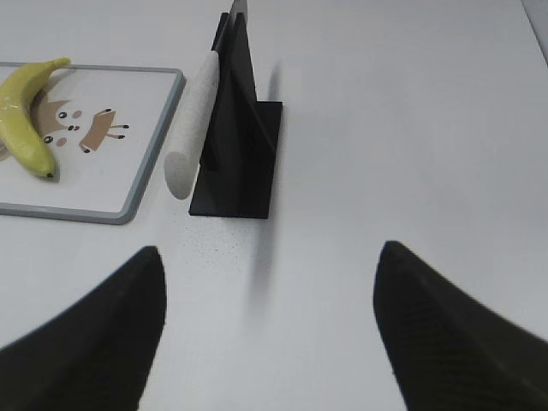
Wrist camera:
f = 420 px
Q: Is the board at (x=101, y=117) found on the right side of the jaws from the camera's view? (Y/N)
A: N
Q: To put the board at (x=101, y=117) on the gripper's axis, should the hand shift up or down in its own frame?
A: down
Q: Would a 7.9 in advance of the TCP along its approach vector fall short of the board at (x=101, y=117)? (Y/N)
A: Y
